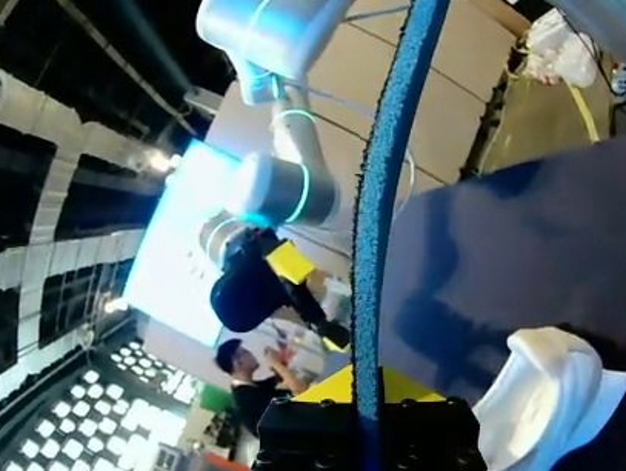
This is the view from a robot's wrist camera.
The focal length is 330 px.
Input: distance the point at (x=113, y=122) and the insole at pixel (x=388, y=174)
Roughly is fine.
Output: about 6.0 m
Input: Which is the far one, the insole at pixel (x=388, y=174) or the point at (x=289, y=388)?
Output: the point at (x=289, y=388)
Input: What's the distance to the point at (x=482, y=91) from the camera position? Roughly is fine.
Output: about 2.2 m
